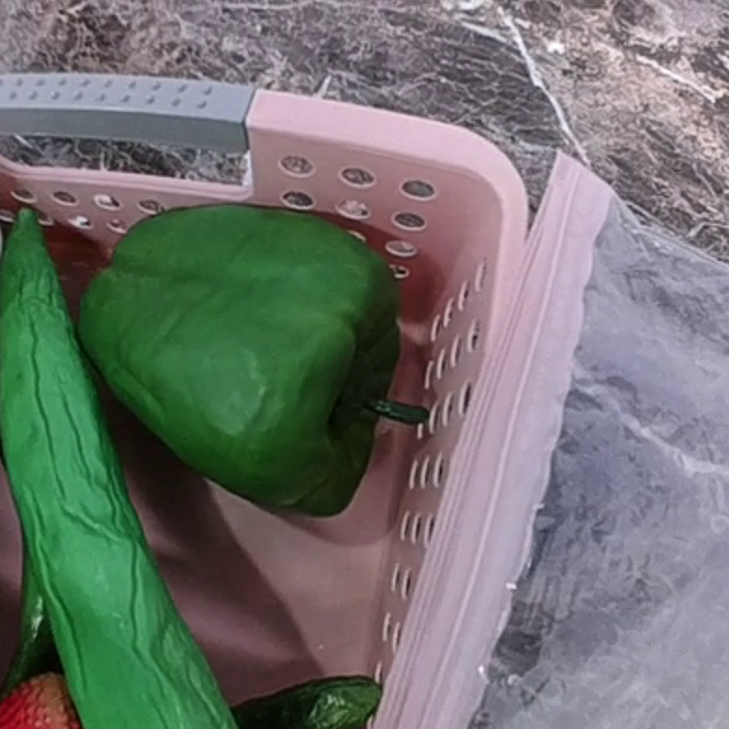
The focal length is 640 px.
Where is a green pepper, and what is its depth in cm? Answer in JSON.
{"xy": [237, 323], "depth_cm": 13.6}
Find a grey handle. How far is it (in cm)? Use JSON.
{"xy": [81, 107], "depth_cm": 12.4}
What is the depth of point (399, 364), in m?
0.200
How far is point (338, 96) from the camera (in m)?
0.219
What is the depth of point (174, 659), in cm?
12.5
